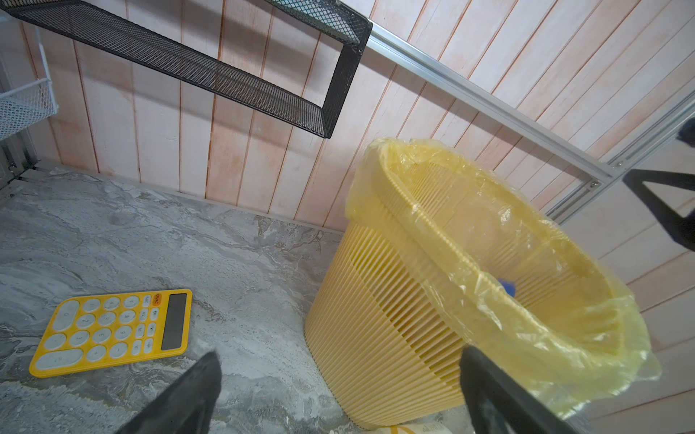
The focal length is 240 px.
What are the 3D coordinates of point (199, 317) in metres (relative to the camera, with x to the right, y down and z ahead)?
(-0.204, 0.129, 0.350)

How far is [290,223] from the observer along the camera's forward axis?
0.550 m

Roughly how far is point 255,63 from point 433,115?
33.8 centimetres

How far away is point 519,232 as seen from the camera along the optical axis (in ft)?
1.086

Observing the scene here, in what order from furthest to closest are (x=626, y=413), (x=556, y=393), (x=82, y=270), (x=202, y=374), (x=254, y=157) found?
(x=626, y=413) > (x=254, y=157) > (x=82, y=270) > (x=556, y=393) > (x=202, y=374)

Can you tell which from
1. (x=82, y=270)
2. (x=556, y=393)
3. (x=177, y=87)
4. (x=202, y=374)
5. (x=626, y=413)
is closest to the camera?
(x=202, y=374)

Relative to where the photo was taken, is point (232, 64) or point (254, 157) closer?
point (232, 64)

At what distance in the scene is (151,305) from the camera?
0.323 metres

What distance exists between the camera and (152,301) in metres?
0.327

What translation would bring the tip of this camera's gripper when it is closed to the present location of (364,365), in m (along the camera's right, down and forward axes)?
(0.026, 0.103, 0.184)

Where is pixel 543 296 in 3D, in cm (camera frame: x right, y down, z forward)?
(25.0, 8.6, 30.0)

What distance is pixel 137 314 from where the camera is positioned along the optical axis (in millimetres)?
310

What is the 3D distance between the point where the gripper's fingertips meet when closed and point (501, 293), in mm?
114

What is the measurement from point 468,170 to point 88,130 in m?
0.630

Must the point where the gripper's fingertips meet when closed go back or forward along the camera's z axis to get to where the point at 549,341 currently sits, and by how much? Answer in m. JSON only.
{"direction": "forward", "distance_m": 0.047}

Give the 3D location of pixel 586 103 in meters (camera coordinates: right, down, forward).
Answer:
(0.504, -0.228, 0.500)

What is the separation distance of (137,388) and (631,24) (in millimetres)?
894

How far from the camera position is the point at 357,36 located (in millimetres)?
268

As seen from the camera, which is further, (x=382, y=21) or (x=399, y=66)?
(x=399, y=66)

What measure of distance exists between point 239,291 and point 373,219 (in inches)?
11.36

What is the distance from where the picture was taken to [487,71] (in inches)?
17.48

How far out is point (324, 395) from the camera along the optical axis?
34.7 centimetres

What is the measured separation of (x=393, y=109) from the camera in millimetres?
466

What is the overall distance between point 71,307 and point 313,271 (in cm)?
33.1

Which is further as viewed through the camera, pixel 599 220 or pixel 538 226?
pixel 599 220

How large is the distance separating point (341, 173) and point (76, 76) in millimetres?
450

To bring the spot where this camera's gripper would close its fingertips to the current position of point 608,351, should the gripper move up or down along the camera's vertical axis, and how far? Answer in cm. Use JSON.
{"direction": "down", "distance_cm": 2.8}
